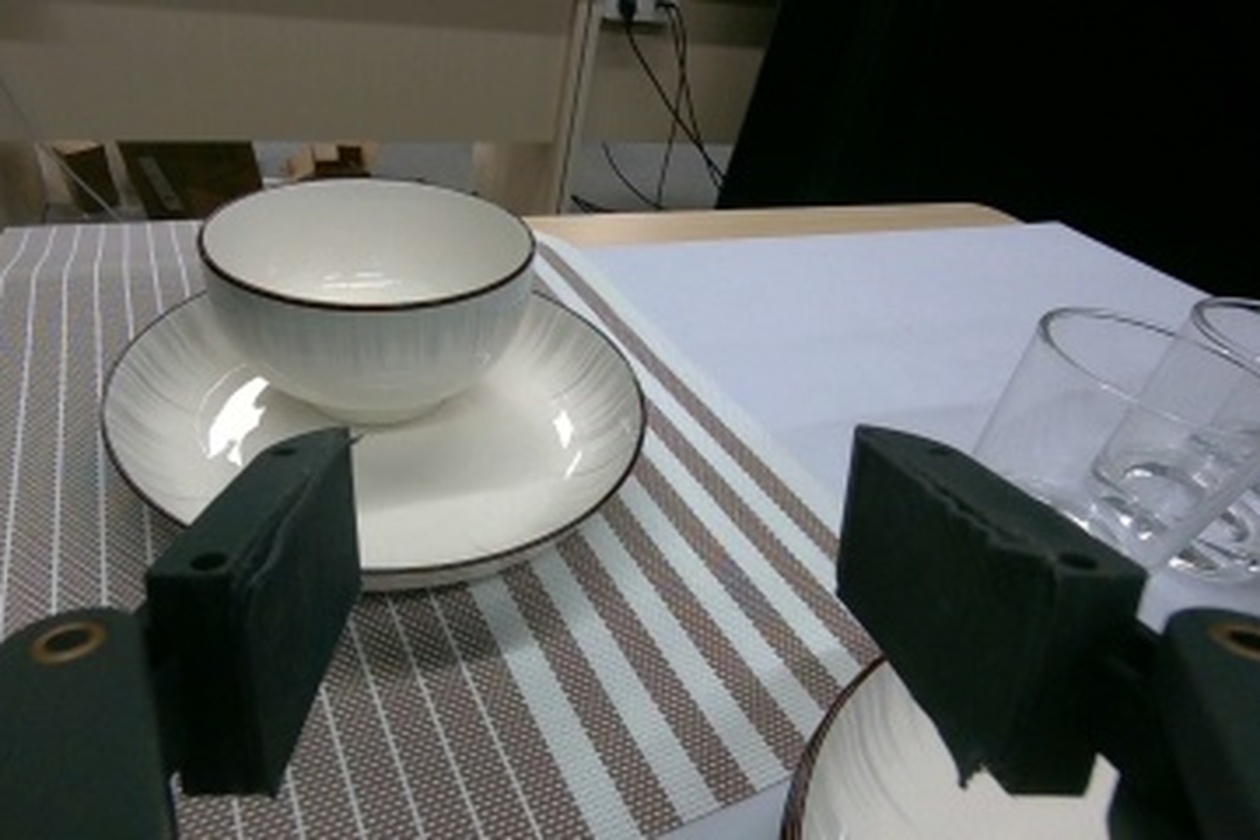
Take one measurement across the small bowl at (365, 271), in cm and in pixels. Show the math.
Real span ≈ 10.0 cm
Edge pixels: (211, 301), (526, 301)
Apparent span = 526 − 211 = 315 px
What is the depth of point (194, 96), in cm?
144.2
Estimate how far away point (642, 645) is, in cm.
22.9
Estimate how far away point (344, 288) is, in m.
0.309
